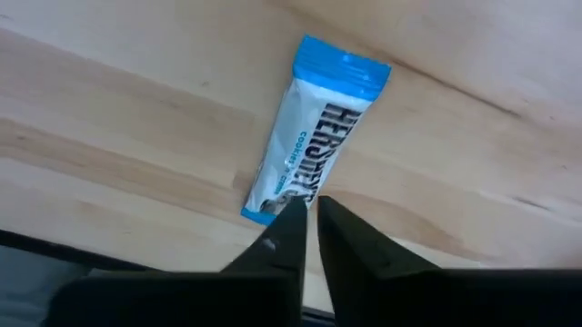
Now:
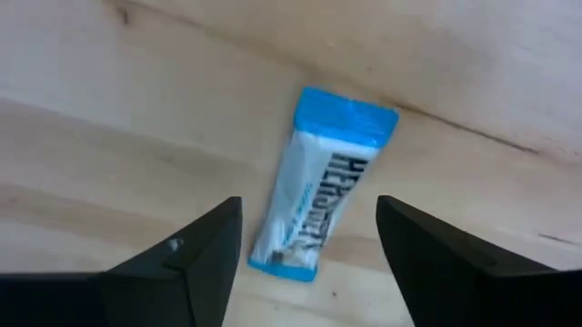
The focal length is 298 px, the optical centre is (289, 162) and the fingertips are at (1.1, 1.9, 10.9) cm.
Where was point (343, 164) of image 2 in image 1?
[336, 115]
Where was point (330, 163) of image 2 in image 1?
[324, 112]
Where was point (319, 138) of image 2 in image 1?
[315, 88]
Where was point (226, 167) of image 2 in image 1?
[227, 116]
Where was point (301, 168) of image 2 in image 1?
[296, 117]
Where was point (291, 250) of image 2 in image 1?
[283, 199]
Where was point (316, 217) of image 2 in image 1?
[309, 167]
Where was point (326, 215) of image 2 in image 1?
[318, 165]
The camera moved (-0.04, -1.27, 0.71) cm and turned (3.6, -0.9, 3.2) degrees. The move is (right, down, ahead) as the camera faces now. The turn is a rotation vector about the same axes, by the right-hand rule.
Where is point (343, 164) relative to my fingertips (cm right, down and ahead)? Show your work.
In image 1: (336, 115)
Lens distortion: small
With the camera's turn undone = (336, 115) rotated by (-3.6, 0.9, -3.2) degrees = (338, 131)
Disparity in y = 131 - 164 = -33 px
Pixels from centre = 131 - 162 = -31 px
Depth = (focal length × move down - pixels from centre × move ahead) / disparity = (298 × (-1.27) - (-31) × 0.71) / (-33) = (-378.46 - (-22.01)) / (-33) = -356.45 / (-33) = 10.8 cm
Right of the camera = (x - centre x) × depth / focal length = (343 - 289) × 10.8 / 298 = 2.0 cm
Down from the camera = (y - centre y) × depth / focal length = (164 - 162) × 10.8 / 298 = 0.1 cm
From the fingertips = (right, down, depth) - fingertips = (2.0, 0.1, 10.8) - (1.1, 1.9, 10.9) = (0.9, -1.8, -0.1) cm
Between the fingers? maybe
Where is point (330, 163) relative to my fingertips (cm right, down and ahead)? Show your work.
In image 1: (324, 112)
Lens distortion: small
With the camera's turn undone = (324, 112) rotated by (-3.6, 0.9, -3.2) degrees = (326, 129)
Disparity in y = 129 - 163 = -34 px
Pixels from centre = 129 - 162 = -33 px
Depth = (focal length × move down - pixels from centre × move ahead) / disparity = (298 × (-1.27) - (-33) × 0.71) / (-34) = (-378.46 - (-23.43)) / (-34) = -355.03 / (-34) = 10.4 cm
Right of the camera = (x - centre x) × depth / focal length = (330 - 289) × 10.4 / 298 = 1.4 cm
Down from the camera = (y - centre y) × depth / focal length = (163 - 162) × 10.4 / 298 = 0.0 cm
From the fingertips = (right, down, depth) - fingertips = (1.4, 0.0, 10.4) - (1.1, 1.9, 10.9) = (0.3, -1.9, -0.5) cm
Between the fingers? no
